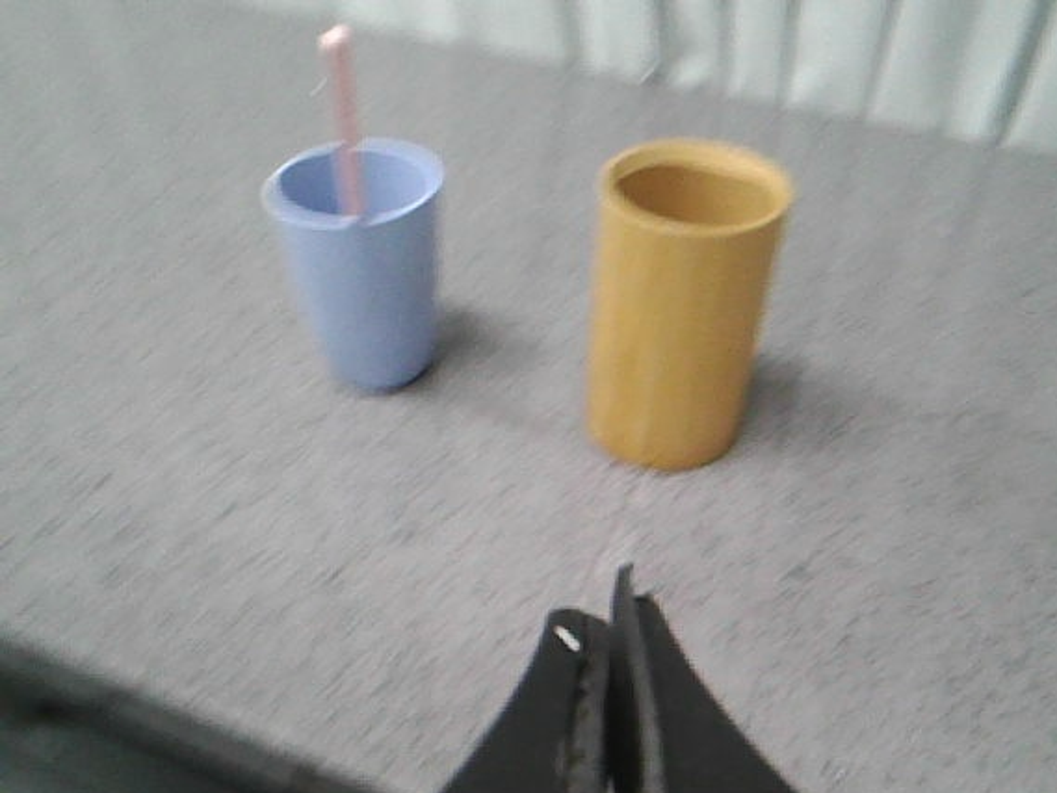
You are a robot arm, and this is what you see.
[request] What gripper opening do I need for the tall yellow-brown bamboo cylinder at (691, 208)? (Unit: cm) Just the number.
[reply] 7.4
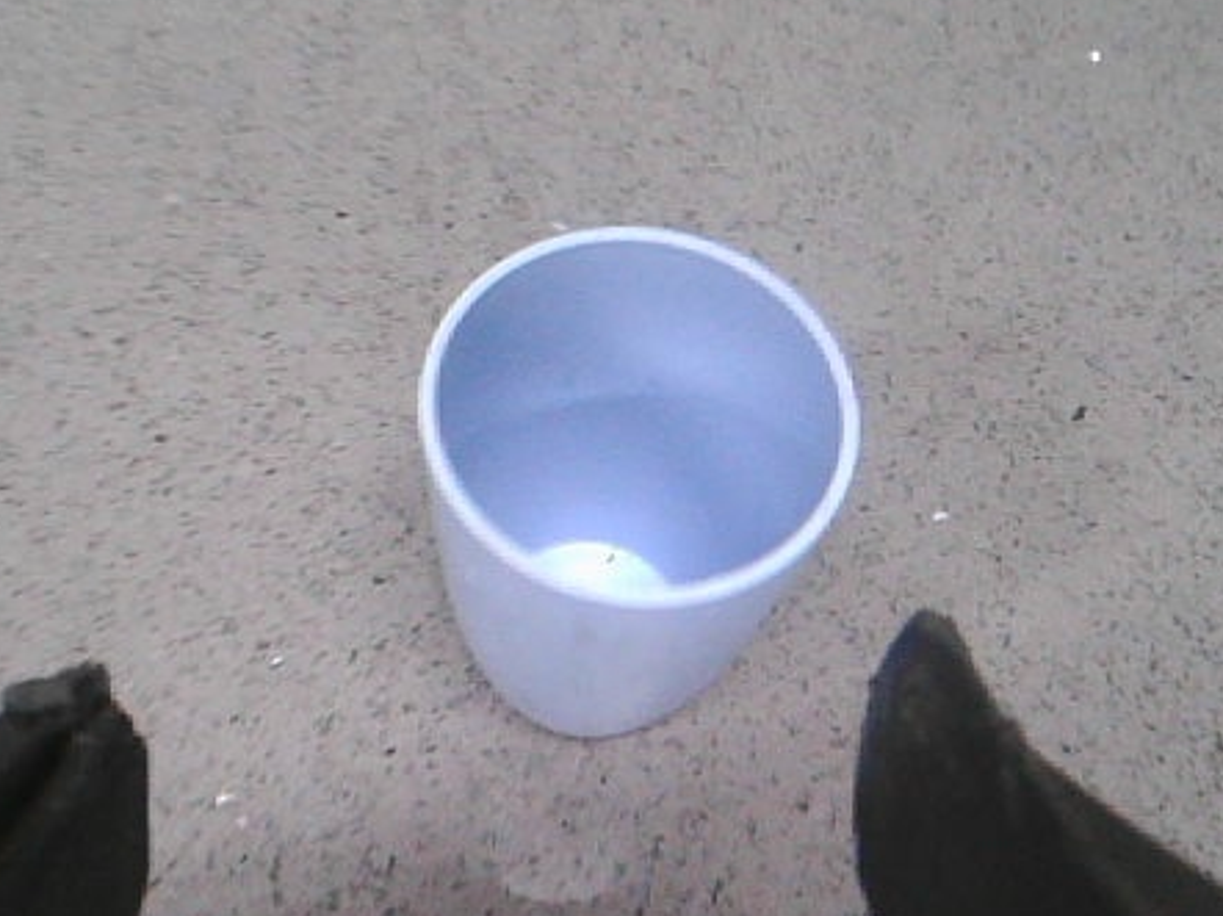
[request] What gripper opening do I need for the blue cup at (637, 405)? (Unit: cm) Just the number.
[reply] 7.5
